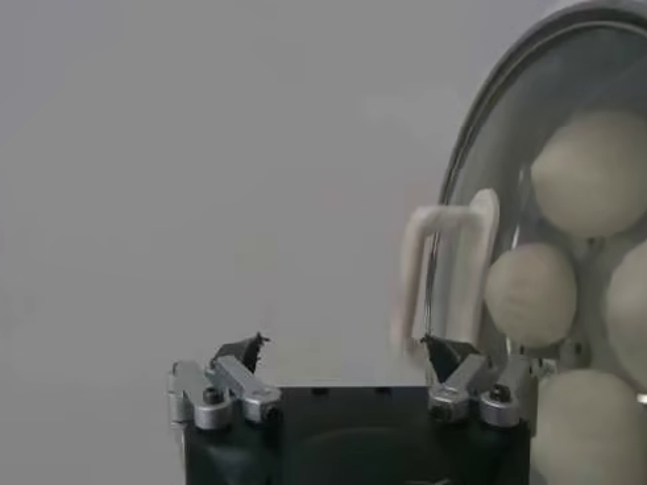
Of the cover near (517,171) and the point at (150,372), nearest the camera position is the cover near (517,171).
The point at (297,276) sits 21.2 inches from the camera.
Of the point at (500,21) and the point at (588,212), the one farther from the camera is the point at (500,21).
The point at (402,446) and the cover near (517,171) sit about 9.7 inches from each other.
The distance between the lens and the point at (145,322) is 20.7 inches.
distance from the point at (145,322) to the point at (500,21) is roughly 22.6 inches
